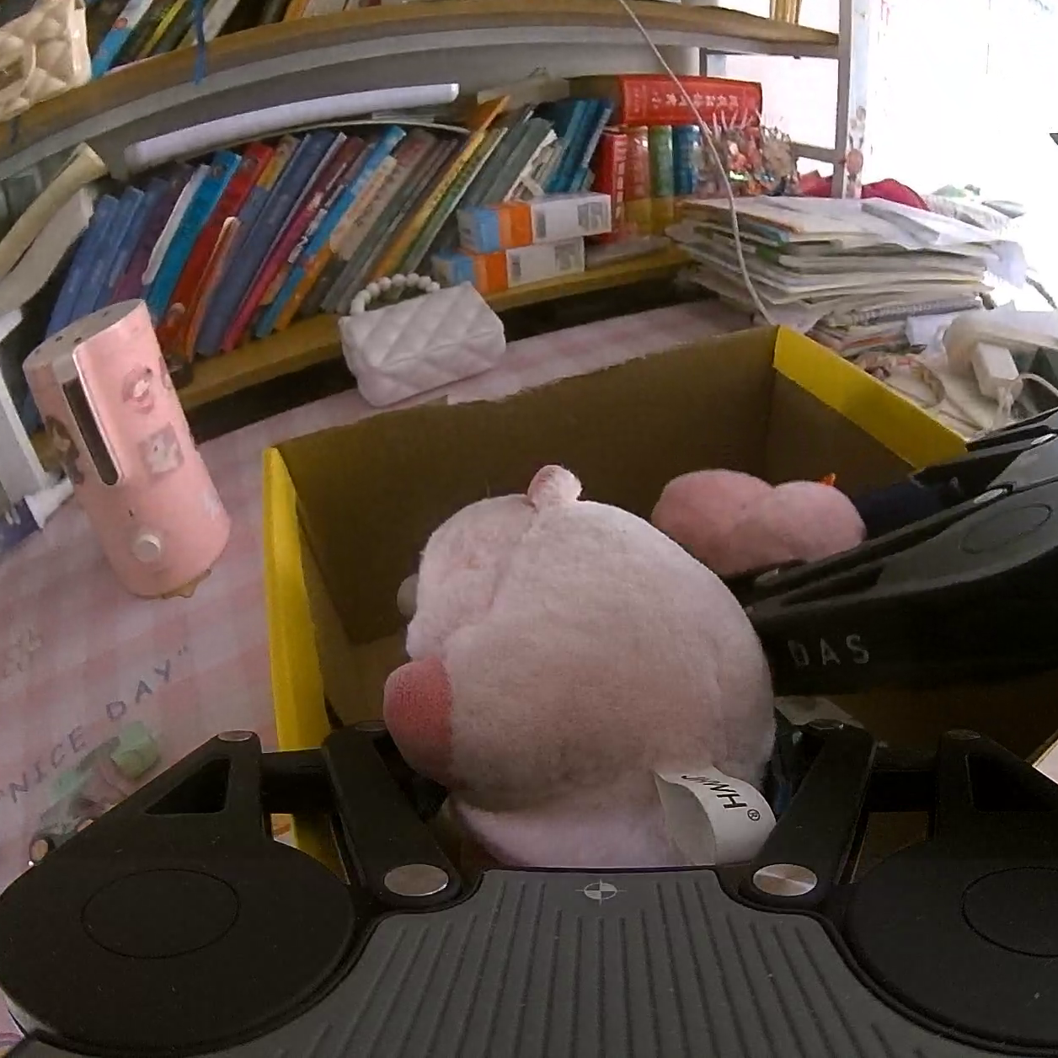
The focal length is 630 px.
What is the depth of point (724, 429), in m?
0.300
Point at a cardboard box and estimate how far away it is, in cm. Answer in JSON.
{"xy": [355, 500], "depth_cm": 23.7}
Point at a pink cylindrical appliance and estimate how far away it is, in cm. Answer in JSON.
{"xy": [97, 379], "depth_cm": 22.9}
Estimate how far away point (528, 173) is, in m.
0.556
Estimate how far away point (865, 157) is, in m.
0.637
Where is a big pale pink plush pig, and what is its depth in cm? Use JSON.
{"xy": [579, 656], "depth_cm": 9.8}
